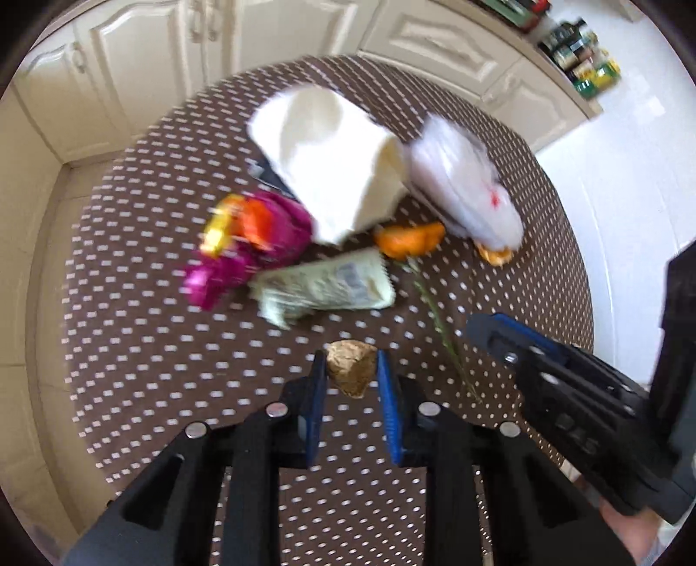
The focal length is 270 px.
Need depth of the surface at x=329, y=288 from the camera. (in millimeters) around 147mm
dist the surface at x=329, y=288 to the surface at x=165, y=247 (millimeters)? around 101mm
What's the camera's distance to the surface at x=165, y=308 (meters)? around 0.121m
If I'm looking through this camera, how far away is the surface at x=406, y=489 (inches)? around 5.4in
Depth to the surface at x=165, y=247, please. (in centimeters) around 12.6cm
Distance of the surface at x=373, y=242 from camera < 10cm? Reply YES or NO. NO
